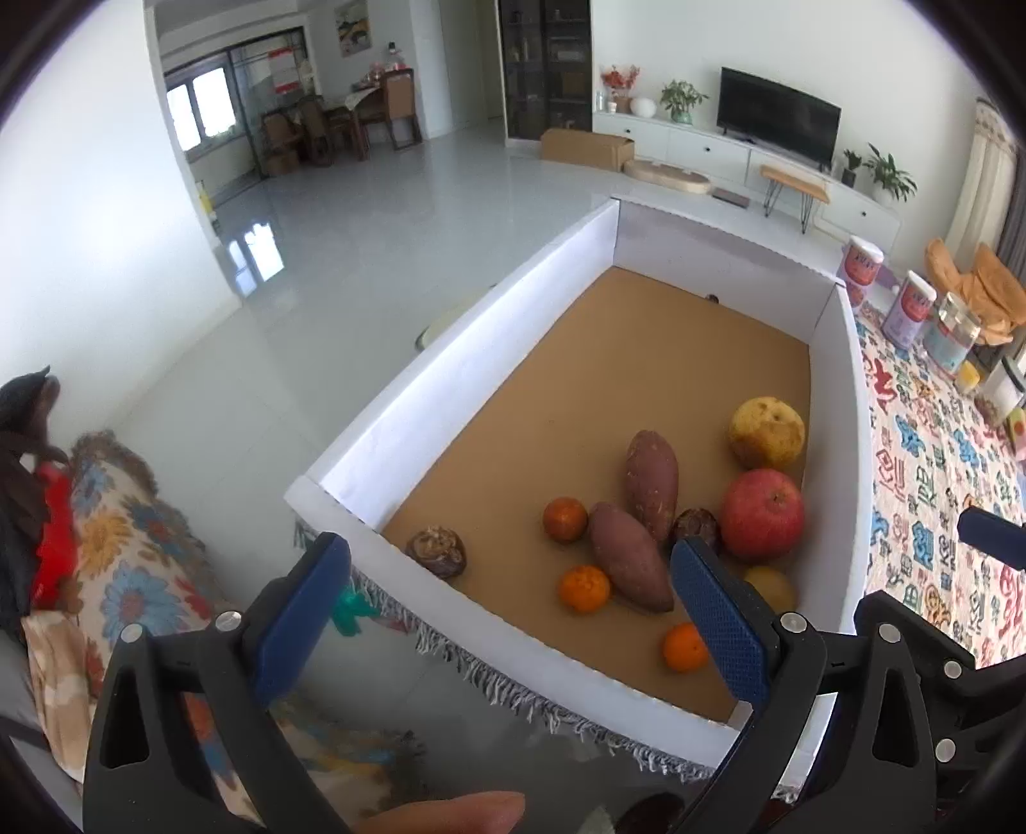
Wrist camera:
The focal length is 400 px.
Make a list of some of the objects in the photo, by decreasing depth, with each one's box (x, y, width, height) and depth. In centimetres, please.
- brown cardboard box: [265, 150, 34, 26], 334.0 cm
- brown cardboard box: [541, 128, 93, 44], 222.3 cm
- yellow-green round fruit: [728, 396, 77, 74], 26.4 cm
- purple sweet potato: [625, 430, 53, 115], 26.0 cm
- white shallow box: [286, 199, 585, 568], 23.4 cm
- purple sweet potato: [588, 502, 86, 110], 22.7 cm
- red pomegranate: [719, 468, 85, 96], 21.7 cm
- yellow-green round fruit: [744, 566, 53, 49], 19.7 cm

